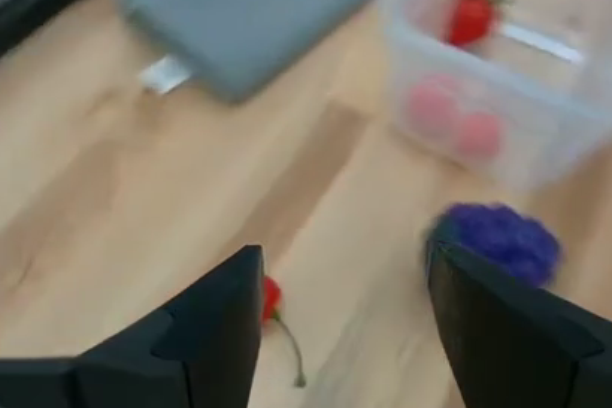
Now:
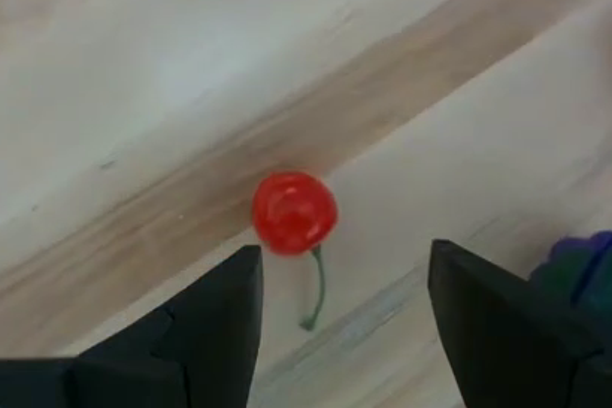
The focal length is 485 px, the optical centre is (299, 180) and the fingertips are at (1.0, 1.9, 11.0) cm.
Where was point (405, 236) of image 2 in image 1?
[338, 292]
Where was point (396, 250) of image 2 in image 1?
[337, 302]
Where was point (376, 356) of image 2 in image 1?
[361, 387]
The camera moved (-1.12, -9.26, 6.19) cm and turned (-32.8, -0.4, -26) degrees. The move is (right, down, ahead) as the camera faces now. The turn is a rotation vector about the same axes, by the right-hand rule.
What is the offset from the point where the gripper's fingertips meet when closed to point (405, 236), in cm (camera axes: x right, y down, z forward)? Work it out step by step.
Match in image 1: (338, 292)
Lens distortion: small
With the camera's turn undone = (338, 292) rotated by (32.8, 0.4, 26) degrees = (353, 23)
Disparity in y = 23 - 236 = -213 px
Pixels from centre = 23 - 180 = -157 px
Depth = (focal length × move down - pixels from centre × move ahead) / disparity = (485 × (-9.26) - (-157) × 6.19) / (-213) = (-4491.1 - (-971.83)) / (-213) = -3519.27 / (-213) = 16.5 cm
Right of the camera = (x - centre x) × depth / focal length = (405 - 299) × 16.5 / 485 = 3.6 cm
Down from the camera = (y - centre y) × depth / focal length = (236 - 180) × 16.5 / 485 = 1.9 cm
From the fingertips = (right, down, depth) - fingertips = (3.6, 1.9, 16.5) - (1.0, 1.9, 11.0) = (2.6, 0.0, 5.5) cm
Would the fingertips close on that exact spot? no
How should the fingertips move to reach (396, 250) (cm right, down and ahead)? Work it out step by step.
Match in image 1: (337, 302)
Lens distortion: small
With the camera's turn undone = (337, 302) rotated by (32.8, 0.4, 26) degrees = (347, 32)
Disparity in y = 32 - 250 = -218 px
Pixels from centre = 32 - 180 = -148 px
Depth = (focal length × move down - pixels from centre × move ahead) / disparity = (485 × (-9.26) - (-148) × 6.19) / (-218) = (-4491.1 - (-916.12)) / (-218) = -3574.98 / (-218) = 16.4 cm
Right of the camera = (x - centre x) × depth / focal length = (396 - 299) × 16.4 / 485 = 3.3 cm
Down from the camera = (y - centre y) × depth / focal length = (250 - 180) × 16.4 / 485 = 2.4 cm
From the fingertips = (right, down, depth) - fingertips = (3.3, 2.4, 16.4) - (1.0, 1.9, 11.0) = (2.3, 0.5, 5.4) cm
Would the fingertips close on that exact spot? no
